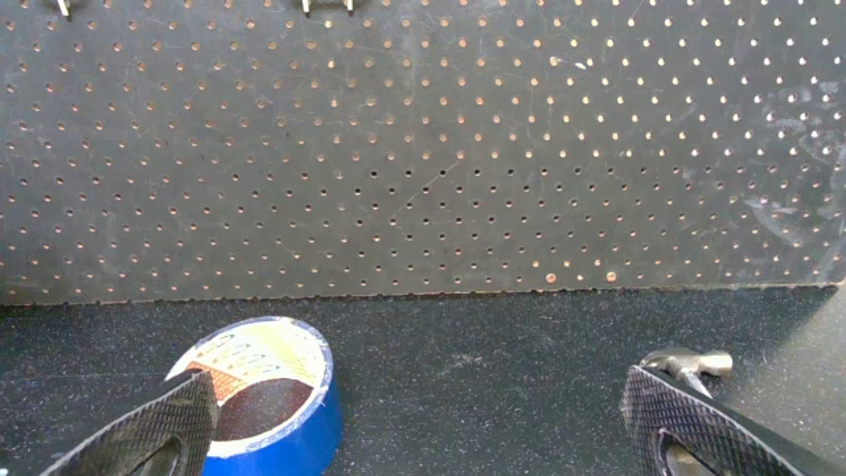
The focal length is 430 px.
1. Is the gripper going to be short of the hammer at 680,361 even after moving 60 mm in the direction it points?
Yes
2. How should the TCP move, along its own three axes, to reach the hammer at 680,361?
168 mm to the right / 130 mm down / 142 mm forward
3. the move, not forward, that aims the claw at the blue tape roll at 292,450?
64 mm to the left / 115 mm down
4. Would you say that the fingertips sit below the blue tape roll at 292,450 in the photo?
No
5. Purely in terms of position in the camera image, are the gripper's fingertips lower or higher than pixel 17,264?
Lower
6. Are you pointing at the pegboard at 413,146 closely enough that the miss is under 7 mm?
No
